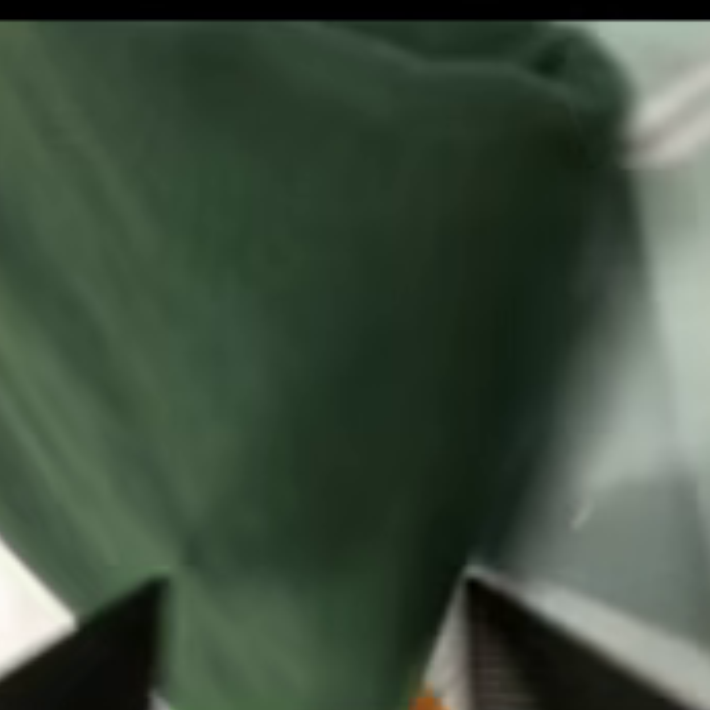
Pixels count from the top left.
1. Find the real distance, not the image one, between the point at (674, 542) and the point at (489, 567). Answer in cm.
About 4.0 cm.
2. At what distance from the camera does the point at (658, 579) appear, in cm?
Around 13.8 cm.
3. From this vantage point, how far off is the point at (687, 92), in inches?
Its depth is about 4.3 in.
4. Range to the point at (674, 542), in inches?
About 5.2 in.
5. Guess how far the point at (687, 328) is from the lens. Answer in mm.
Close to 120 mm.
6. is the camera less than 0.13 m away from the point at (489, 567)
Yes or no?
no
